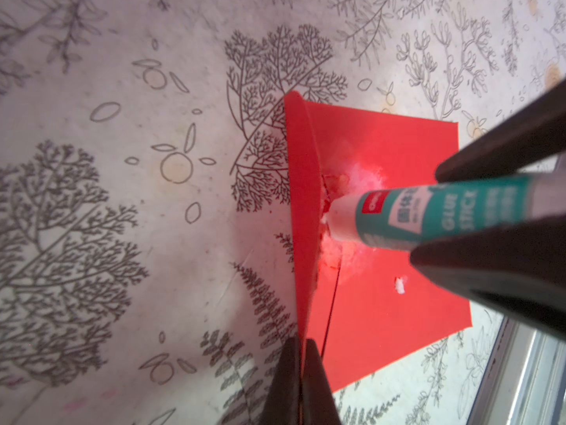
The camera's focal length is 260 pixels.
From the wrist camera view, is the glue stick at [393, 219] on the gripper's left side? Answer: No
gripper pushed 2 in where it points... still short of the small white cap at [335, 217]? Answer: No
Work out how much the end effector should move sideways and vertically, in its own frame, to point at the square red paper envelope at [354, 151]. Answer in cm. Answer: The gripper should go 2.0 cm right and 5.4 cm up.
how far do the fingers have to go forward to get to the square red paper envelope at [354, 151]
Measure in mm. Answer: Estimated 46 mm.
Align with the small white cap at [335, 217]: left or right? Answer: Right, no doubt.
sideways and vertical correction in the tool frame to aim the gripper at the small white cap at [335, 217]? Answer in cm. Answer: To center the small white cap at [335, 217] on the tool axis, the gripper moves 1.0 cm right and 3.8 cm up.
